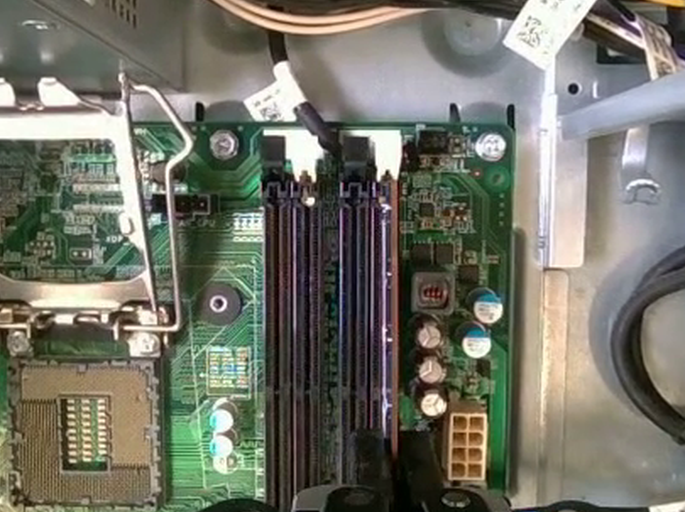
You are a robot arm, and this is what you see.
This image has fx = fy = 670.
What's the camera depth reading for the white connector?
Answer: 17.7 cm
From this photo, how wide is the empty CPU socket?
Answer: 3.9 cm
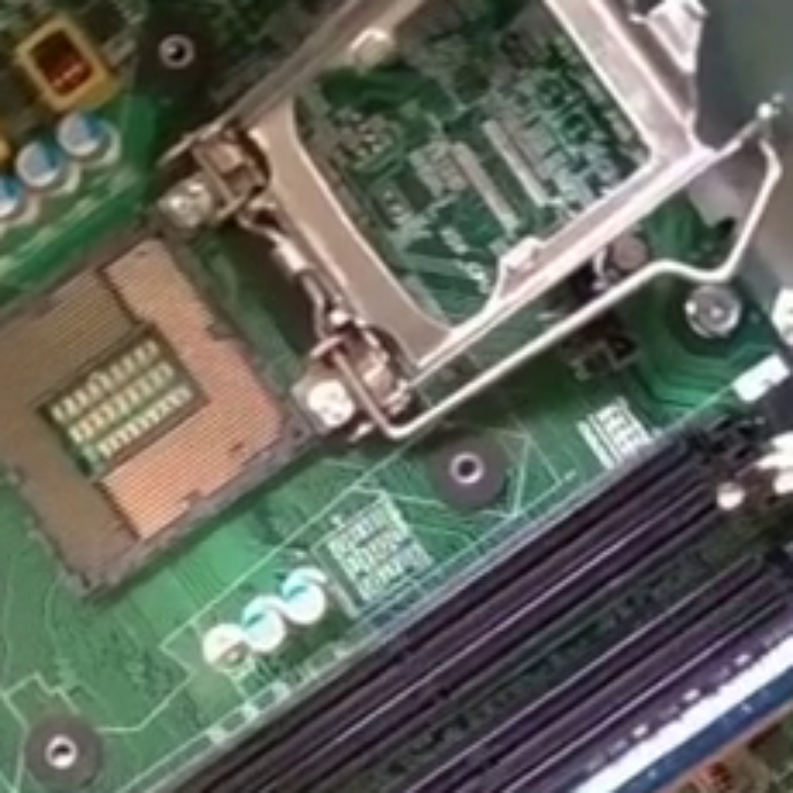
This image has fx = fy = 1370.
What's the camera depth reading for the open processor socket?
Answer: 20.2 cm
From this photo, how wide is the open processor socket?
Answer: 3.9 cm
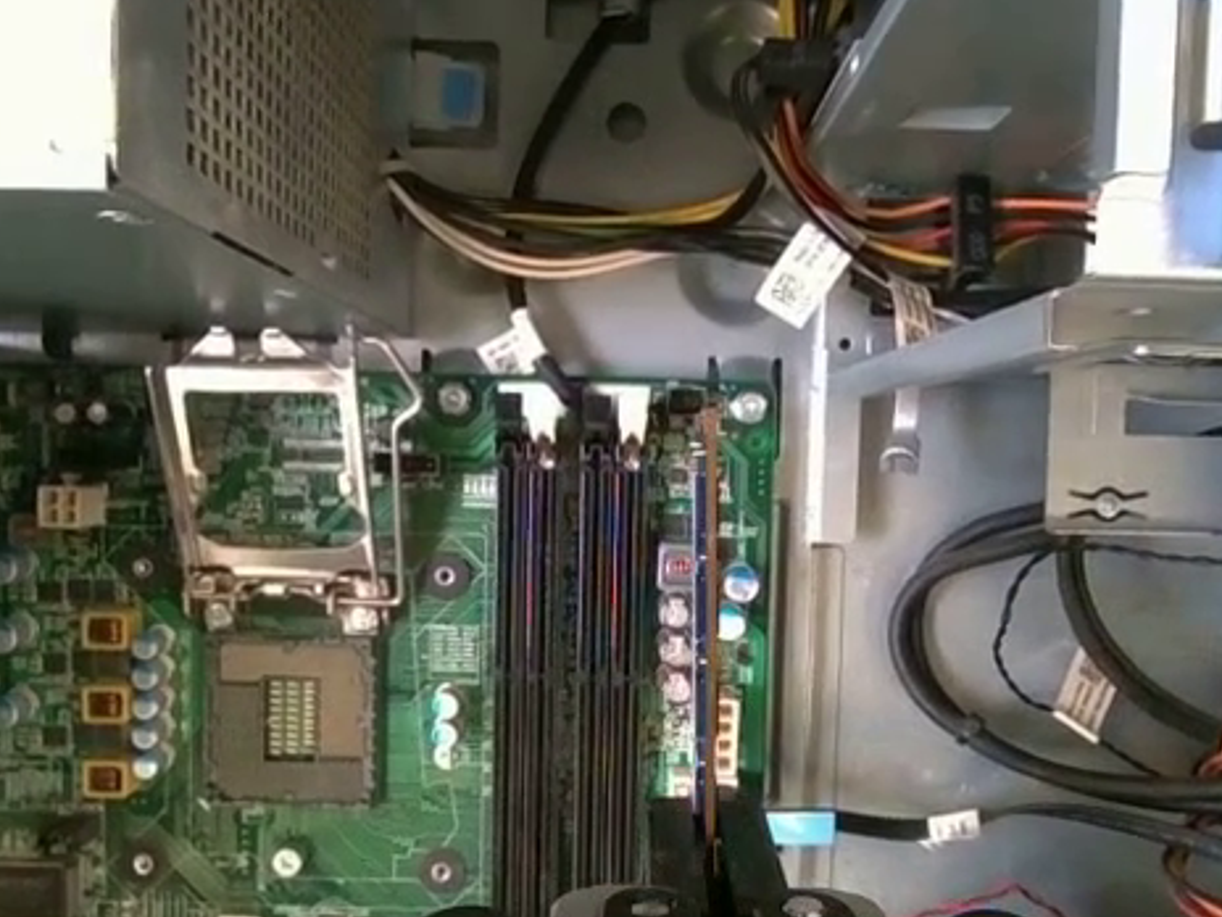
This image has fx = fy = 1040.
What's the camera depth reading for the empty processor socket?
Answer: 25.6 cm
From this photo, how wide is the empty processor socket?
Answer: 4.0 cm
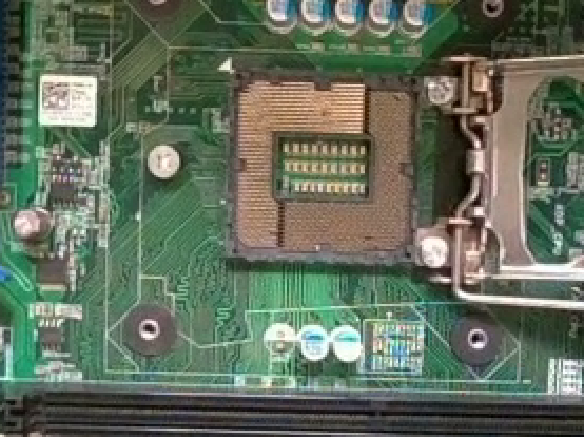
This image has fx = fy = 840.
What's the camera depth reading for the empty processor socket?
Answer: 18.7 cm
